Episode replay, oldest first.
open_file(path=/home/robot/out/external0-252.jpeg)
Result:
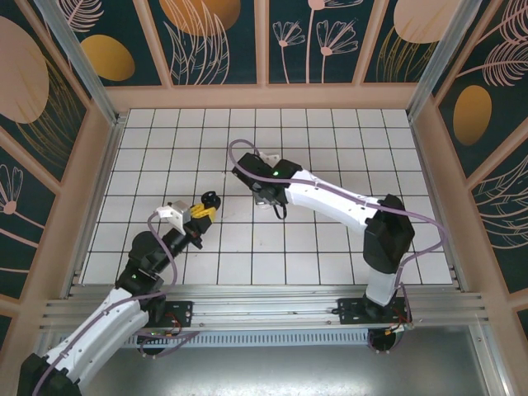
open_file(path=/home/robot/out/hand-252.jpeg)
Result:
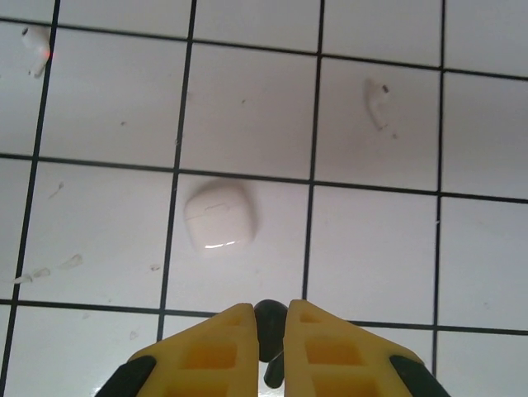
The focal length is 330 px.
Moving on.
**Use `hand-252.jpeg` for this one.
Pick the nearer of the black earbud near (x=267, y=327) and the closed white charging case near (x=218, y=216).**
The black earbud.

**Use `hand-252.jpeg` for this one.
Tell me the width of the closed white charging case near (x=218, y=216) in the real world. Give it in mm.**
About 47 mm.

